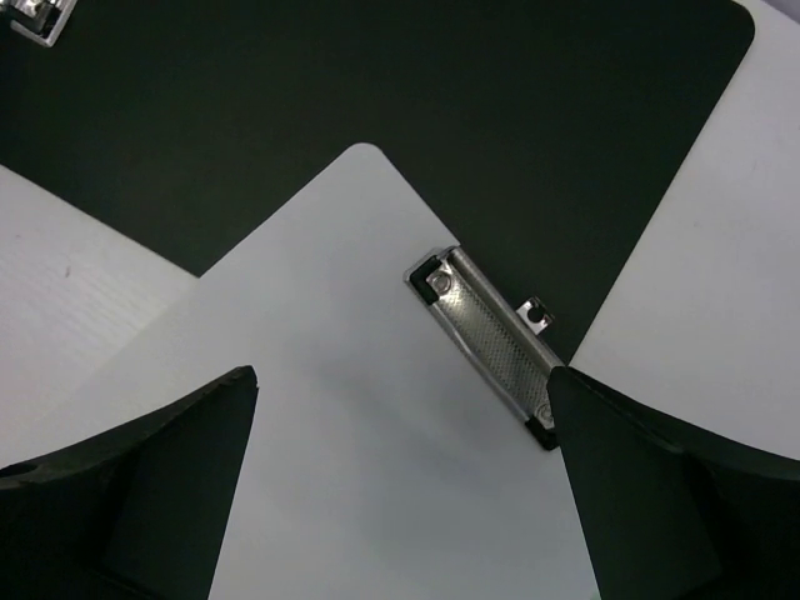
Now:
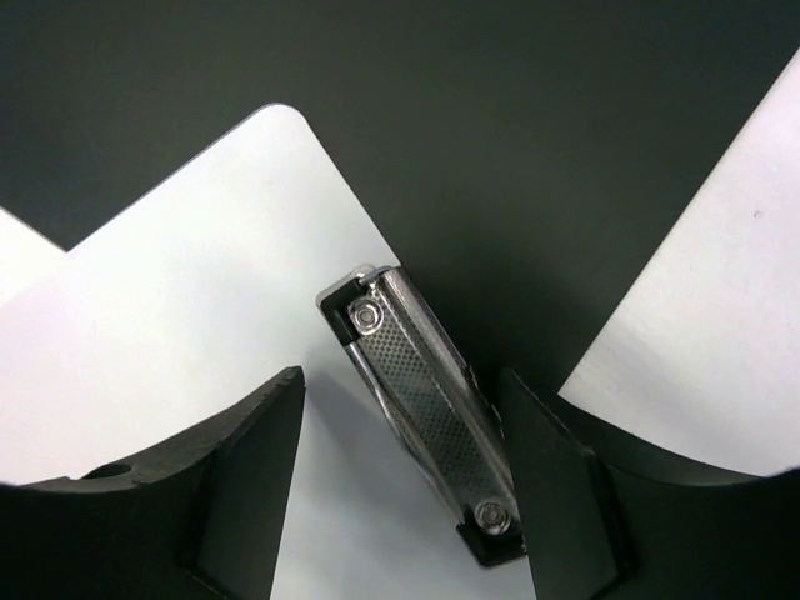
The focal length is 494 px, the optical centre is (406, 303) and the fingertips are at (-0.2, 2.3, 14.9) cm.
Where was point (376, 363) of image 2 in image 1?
[452, 315]
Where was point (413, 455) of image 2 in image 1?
[482, 376]
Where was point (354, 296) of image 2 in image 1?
[432, 269]
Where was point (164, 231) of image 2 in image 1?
[278, 247]
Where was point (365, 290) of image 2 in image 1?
[439, 264]
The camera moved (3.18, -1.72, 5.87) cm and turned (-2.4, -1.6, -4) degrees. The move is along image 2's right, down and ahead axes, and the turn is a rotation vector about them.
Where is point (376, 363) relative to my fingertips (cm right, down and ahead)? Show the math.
Same point in image 1: (452, 315)
Lens distortion: small
With the camera's turn undone = (452, 315) rotated by (2.4, 1.6, 4) degrees = (466, 298)
Disparity in x = 466 - 376 = 90 px
Pixels from centre = 466 - 406 = 60 px
Depth = (focal length * move right - pixels from centre * move ahead) / disparity = (494 * 3.18 - 60 * 5.87) / 90 = (1570.92 - 352.2) / 90 = 1218.72 / 90 = 13.5 cm
Right of the camera = (x - centre x) * depth / focal length = (376 - 406) * 13.5 / 494 = -0.8 cm
Down from the camera = (y - centre y) * depth / focal length = (363 - 303) * 13.5 / 494 = 1.6 cm
Offset = (right, down, depth) - fingertips = (-0.8, 1.6, 13.5) - (-0.2, 2.3, 14.9) = (-0.6, -0.7, -1.4) cm
Between the fingers? maybe
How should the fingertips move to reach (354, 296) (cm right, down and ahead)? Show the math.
Same point in image 1: (432, 269)
Lens distortion: small
With the camera's turn undone = (432, 269) rotated by (2.4, 1.6, 4) degrees = (449, 250)
Disparity in x = 449 - 354 = 95 px
Pixels from centre = 449 - 406 = 43 px
Depth = (focal length * move right - pixels from centre * move ahead) / disparity = (494 * 3.18 - 43 * 5.87) / 95 = (1570.92 - 252.41) / 95 = 1318.51 / 95 = 13.9 cm
Right of the camera = (x - centre x) * depth / focal length = (354 - 406) * 13.9 / 494 = -1.5 cm
Down from the camera = (y - centre y) * depth / focal length = (296 - 303) * 13.9 / 494 = -0.2 cm
Offset = (right, down, depth) - fingertips = (-1.5, -0.2, 13.9) - (-0.2, 2.3, 14.9) = (-1.3, -2.5, -1.0) cm
Between the fingers? no
